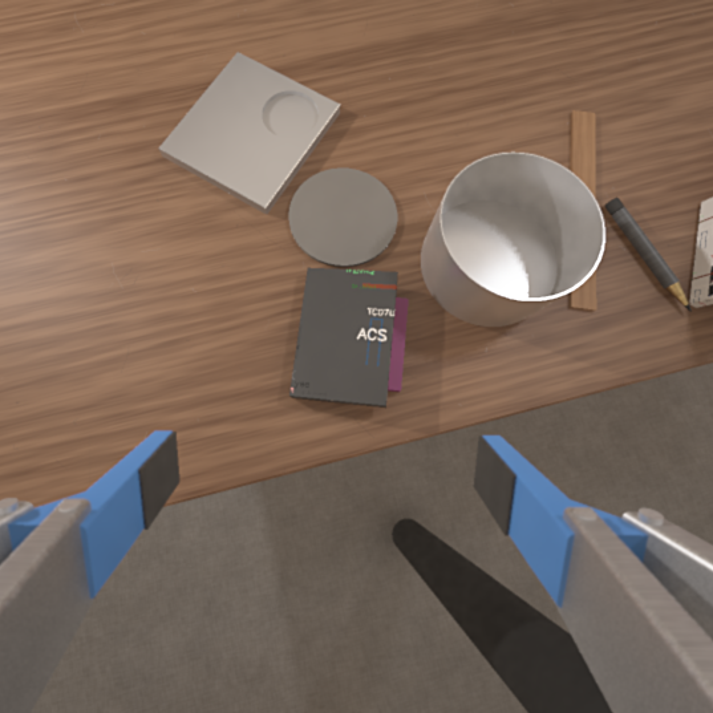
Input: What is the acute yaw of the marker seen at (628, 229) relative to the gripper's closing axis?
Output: Approx. 63 deg.
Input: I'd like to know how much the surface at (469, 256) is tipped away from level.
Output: Approx. 0 deg.
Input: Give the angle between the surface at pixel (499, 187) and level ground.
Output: Approx. 89 deg.
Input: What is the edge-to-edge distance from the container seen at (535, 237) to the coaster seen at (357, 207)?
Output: Approx. 28 mm.
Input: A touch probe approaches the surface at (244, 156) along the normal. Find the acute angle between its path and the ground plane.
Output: Approx. 90 deg.
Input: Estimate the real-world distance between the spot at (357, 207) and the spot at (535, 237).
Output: Approx. 163 mm.
